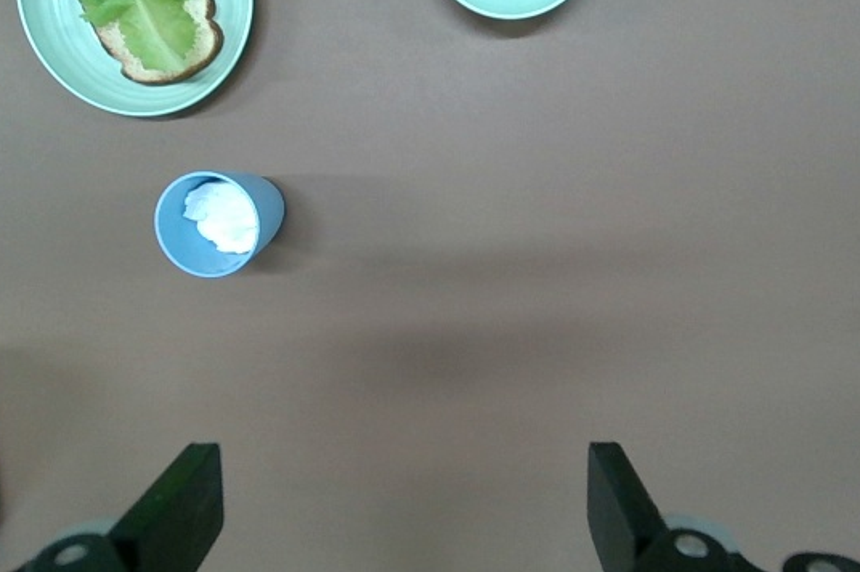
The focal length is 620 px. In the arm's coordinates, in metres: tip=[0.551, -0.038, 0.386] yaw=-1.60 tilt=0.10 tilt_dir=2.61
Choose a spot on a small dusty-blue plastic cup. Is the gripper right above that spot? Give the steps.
Small dusty-blue plastic cup: pixel (190, 250)
Going straight down, the gripper lands at: (456, 211)
Offset right in the image ≈ -0.216 m
Offset up in the image ≈ -0.018 m
Image right, in the arm's axes = (cos(yaw), sin(yaw)) = (cos(-1.60), sin(-1.60)) = (-0.029, -1.000)
Image up, in the arm's axes = (-sin(yaw), cos(yaw)) = (1.000, -0.029)
Move = offset right * image right + offset up * image up = -0.216 * (-0.029, -1.000) + (-0.018) * (1.000, -0.029) = (-0.012, 0.217) m
Target = tip + move = (0.551, -0.038) + (-0.012, 0.217) = (0.539, 0.179) m
Distance to move = sqrt((-0.012)^2 + 0.217^2) = 0.217 m
Lined up (within 0.02 m)? 0.217 >= 0.02, so no
